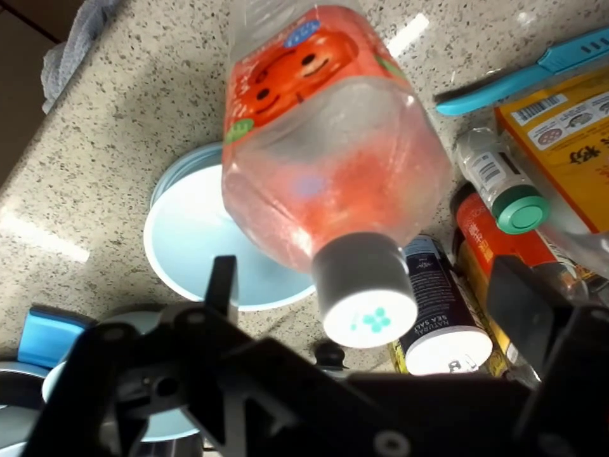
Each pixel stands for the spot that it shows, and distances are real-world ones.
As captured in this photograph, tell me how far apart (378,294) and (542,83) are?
1.260 ft

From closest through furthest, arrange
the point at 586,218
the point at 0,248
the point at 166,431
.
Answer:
the point at 586,218
the point at 0,248
the point at 166,431

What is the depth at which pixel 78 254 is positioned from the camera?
51.5cm

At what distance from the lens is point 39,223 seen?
48.3 cm

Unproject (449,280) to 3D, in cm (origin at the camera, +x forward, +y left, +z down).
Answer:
(50.5, -15.4, 5.5)

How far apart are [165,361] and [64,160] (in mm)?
394

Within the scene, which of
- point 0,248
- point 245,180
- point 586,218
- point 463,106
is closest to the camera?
point 245,180

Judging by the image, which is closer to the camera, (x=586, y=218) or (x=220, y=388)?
(x=220, y=388)

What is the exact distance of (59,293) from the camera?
0.554m

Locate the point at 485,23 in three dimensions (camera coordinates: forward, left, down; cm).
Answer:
(39.9, -15.1, -17.2)

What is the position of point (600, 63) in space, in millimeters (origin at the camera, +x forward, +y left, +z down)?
(429, -263, -147)

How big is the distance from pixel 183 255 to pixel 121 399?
366mm

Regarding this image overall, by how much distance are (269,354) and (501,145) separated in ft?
1.335

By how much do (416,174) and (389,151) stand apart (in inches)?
0.65

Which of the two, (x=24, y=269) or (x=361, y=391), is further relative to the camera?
(x=24, y=269)

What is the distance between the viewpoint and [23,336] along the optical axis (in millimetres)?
586

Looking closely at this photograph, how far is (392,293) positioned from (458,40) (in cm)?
33.9

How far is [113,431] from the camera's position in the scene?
0.081 m

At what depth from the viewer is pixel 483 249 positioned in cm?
45.9

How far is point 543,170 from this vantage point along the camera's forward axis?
1.298 feet

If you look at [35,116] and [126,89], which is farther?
[35,116]

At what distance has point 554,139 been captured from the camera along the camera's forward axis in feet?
1.334

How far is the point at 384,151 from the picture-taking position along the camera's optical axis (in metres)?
0.161
